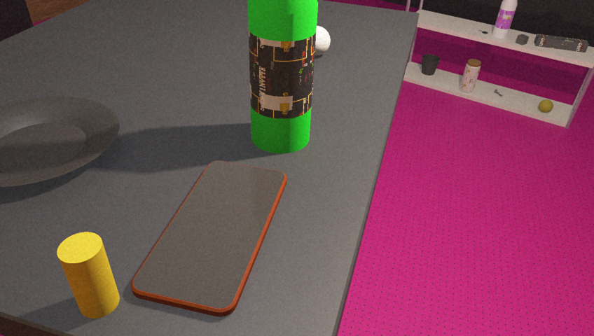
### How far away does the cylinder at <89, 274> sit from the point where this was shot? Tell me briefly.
Measured from the camera, the cylinder at <89, 274> is 273mm away.

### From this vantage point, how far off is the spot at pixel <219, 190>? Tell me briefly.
The distance from the camera to the spot at pixel <219, 190> is 390mm.

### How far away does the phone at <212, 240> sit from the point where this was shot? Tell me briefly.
The phone at <212, 240> sits 344mm from the camera.

